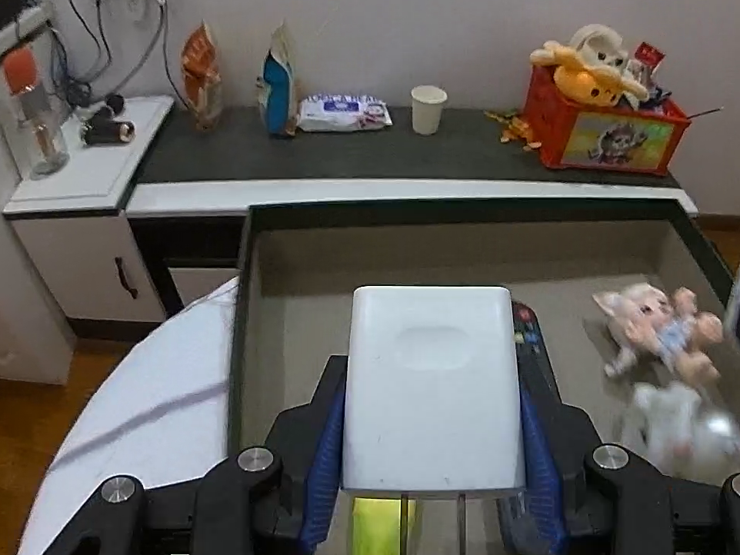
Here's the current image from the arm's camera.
Q1. Can you tell me whether the wipes pack or the grey tray is closer to the camera?
A1. the grey tray

Q2. Looking at this photo, is the white rectangular charger block or the red toy crate farther from where the picture was taken?
A2. the red toy crate

Q3. What gripper opening do I need for the white rectangular charger block?
A3. 0.039 m

Q4. From where the camera stands, is the low dark-topped cabinet or the white plush toy closer?
A4. the white plush toy

Q5. From this vantage point, how far off is the paper cup?
A5. 0.962 m

